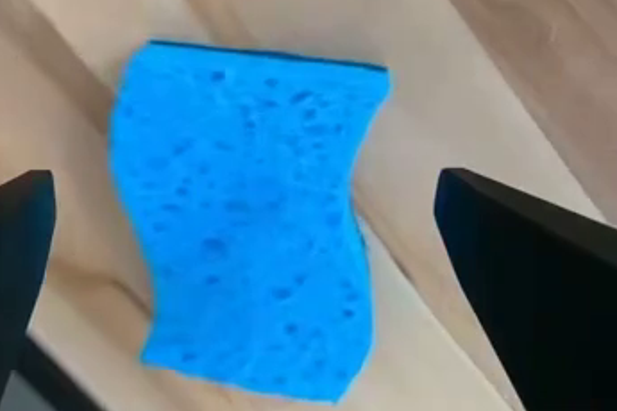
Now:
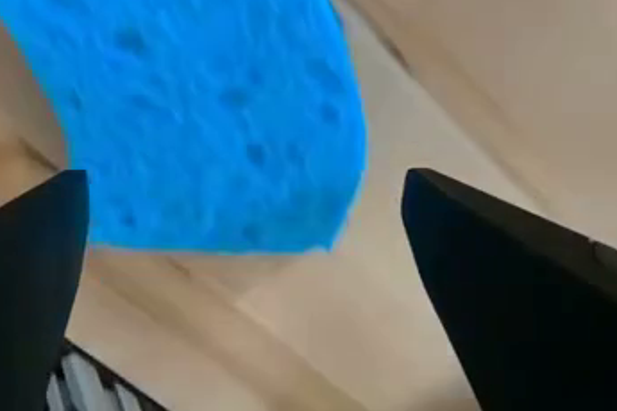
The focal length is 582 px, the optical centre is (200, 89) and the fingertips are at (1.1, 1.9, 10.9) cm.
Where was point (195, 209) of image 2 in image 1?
[241, 358]
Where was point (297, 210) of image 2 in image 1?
[315, 371]
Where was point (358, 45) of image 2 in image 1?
[376, 259]
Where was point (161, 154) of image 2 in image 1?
[221, 316]
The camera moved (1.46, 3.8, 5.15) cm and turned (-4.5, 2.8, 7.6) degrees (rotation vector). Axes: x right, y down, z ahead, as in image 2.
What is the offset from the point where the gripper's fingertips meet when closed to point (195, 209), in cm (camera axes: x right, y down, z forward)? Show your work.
In image 1: (241, 358)
Lens distortion: small
Without the rotation = (241, 358) rotated by (4.5, -2.8, -7.6) degrees = (243, 298)
Parallax in y = 298 - 209 = 89 px
Pixels from centre = 298 - 89 = 209 px
Depth = (focal length × move down - pixels from centre × move ahead) / parallax = (582 × 3.8 - 209 × 5.15) / 89 = (2211.6 - 1076.35) / 89 = 1135.25 / 89 = 12.8 cm
Right of the camera = (x - centre x) × depth / focal length = (195 - 200) × 12.8 / 582 = -0.1 cm
Down from the camera = (y - centre y) × depth / focal length = (209 - 89) × 12.8 / 582 = 2.6 cm
From the fingertips = (right, down, depth) - fingertips = (-0.1, 2.6, 12.8) - (1.1, 1.9, 10.9) = (-1.2, 0.7, 1.9) cm
Would the fingertips close on that exact spot? maybe
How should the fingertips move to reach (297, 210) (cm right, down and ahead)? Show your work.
In image 1: (315, 371)
Lens distortion: small
Without the rotation = (315, 371) rotated by (4.5, -2.8, -7.6) degrees = (314, 299)
Parallax in y = 299 - 210 = 89 px
Pixels from centre = 299 - 89 = 210 px
Depth = (focal length × move down - pixels from centre × move ahead) / parallax = (582 × 3.8 - 210 × 5.15) / 89 = (2211.6 - 1081.5) / 89 = 1130.1 / 89 = 12.7 cm
Right of the camera = (x - centre x) × depth / focal length = (297 - 200) × 12.7 / 582 = 2.1 cm
Down from the camera = (y - centre y) × depth / focal length = (210 - 89) × 12.7 / 582 = 2.6 cm
From the fingertips = (right, down, depth) - fingertips = (2.1, 2.6, 12.7) - (1.1, 1.9, 10.9) = (1.0, 0.7, 1.8) cm
Would the fingertips close on that exact spot? maybe
